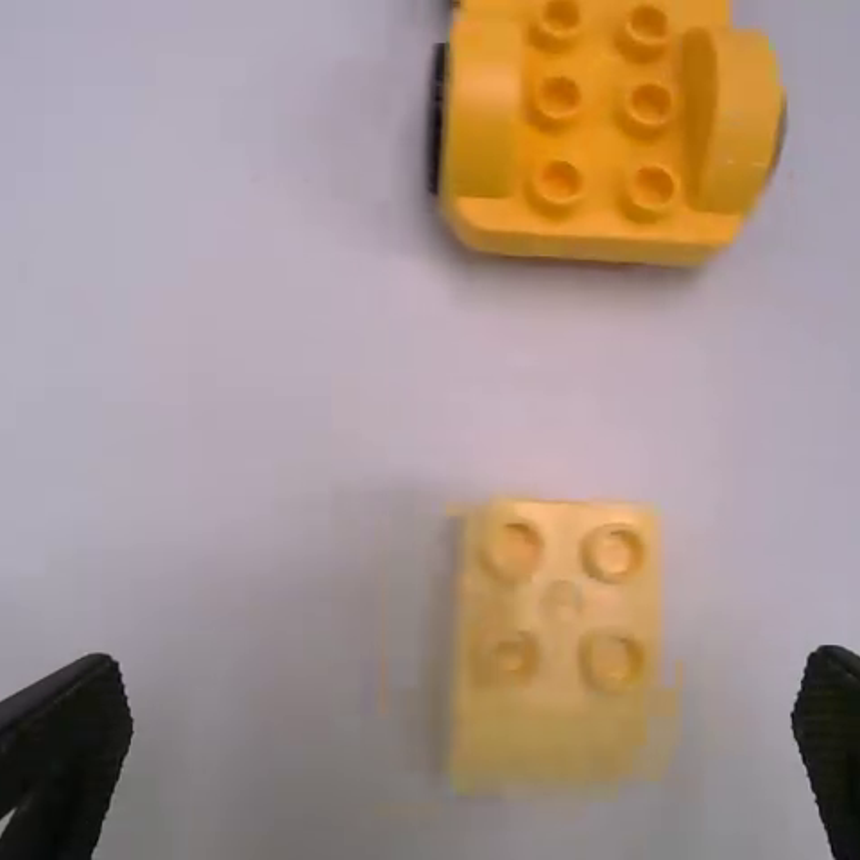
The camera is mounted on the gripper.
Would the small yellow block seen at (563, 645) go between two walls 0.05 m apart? yep
